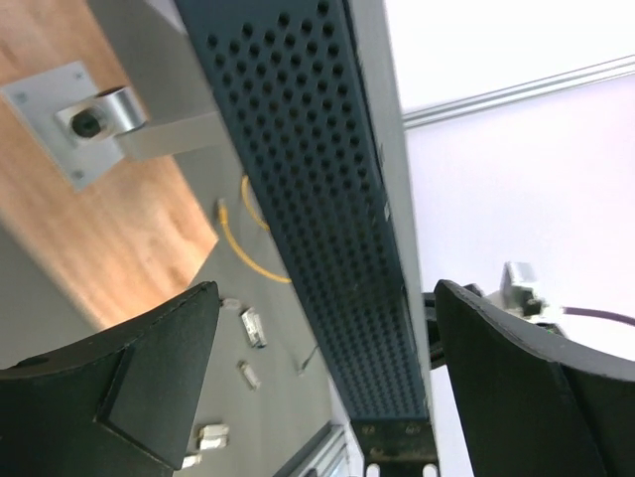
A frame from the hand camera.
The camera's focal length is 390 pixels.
Q: Can you estimate how far the surface at column 578, row 287 is from the surface at column 458, row 87? No need to be exact.
A: Approx. 524 mm.
Q: depth of the surface at column 272, row 414
No need to be exact.
A: Approx. 657 mm.
Q: How far does the surface at column 122, row 294 lie from the point of view of this shot? No need to be exact.
A: Approx. 395 mm.
Q: Of the surface at column 578, row 287 and the surface at column 197, row 41, which has the smaller depth?
A: The surface at column 197, row 41.
Q: In terms of depth, which comes first from the camera: the surface at column 27, row 135 or the surface at column 267, row 236?
A: The surface at column 27, row 135.
Q: Can you measure the surface at column 27, row 135 to the surface at column 272, row 414? No need to be exact.
A: Approx. 535 mm.
Q: depth from camera for the surface at column 458, row 87
No need to be exact.
A: Approx. 912 mm.
